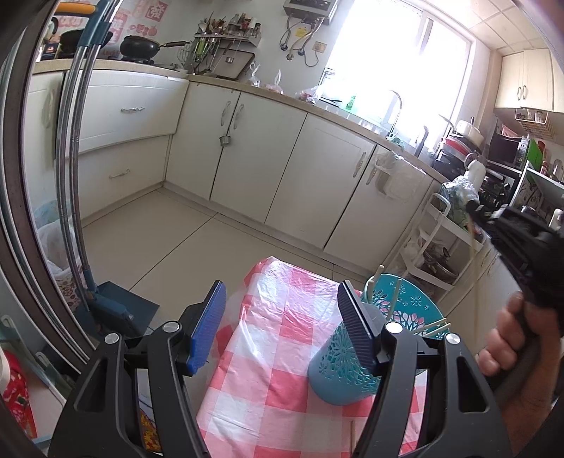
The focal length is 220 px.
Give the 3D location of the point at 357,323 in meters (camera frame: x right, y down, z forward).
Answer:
(0.034, 0.042, 0.085)

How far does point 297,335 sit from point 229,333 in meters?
0.130

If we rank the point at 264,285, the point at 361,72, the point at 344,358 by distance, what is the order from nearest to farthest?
the point at 344,358 → the point at 264,285 → the point at 361,72

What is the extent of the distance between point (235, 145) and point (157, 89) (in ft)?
1.729

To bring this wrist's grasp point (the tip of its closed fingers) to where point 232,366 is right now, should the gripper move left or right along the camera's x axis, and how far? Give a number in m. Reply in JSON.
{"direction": "left", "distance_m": 0.058}

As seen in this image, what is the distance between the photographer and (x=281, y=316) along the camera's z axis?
32.2 centimetres

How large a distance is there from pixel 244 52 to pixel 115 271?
5.280 ft

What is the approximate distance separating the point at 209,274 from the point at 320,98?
1.360 m

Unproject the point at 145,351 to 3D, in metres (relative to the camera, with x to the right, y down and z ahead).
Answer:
(-0.051, 0.047, 0.061)

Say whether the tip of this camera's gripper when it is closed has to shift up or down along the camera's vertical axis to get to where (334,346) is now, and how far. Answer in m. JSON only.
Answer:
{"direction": "down", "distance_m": 0.097}

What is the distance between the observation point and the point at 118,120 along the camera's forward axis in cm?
64.6

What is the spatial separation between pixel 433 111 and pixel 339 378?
1840 mm

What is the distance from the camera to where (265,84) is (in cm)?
110.0

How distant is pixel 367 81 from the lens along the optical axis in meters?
1.239

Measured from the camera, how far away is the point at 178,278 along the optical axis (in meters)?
0.803

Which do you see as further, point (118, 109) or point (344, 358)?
point (118, 109)

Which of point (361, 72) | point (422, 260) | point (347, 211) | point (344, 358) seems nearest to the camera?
point (344, 358)

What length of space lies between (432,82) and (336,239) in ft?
4.893

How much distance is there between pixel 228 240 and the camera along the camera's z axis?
1131mm

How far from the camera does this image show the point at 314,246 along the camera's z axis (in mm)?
1245

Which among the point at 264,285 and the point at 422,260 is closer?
the point at 264,285

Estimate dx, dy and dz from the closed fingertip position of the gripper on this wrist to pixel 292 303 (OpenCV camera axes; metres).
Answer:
(0.021, 0.092, 0.224)

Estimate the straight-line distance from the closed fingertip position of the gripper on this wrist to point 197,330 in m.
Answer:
0.064

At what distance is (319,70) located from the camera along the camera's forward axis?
4.044ft

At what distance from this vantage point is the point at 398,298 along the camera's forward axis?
0.801 ft

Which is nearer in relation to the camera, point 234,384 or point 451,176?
point 234,384

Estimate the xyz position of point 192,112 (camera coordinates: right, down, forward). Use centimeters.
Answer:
(-49.9, -65.8, 103.3)
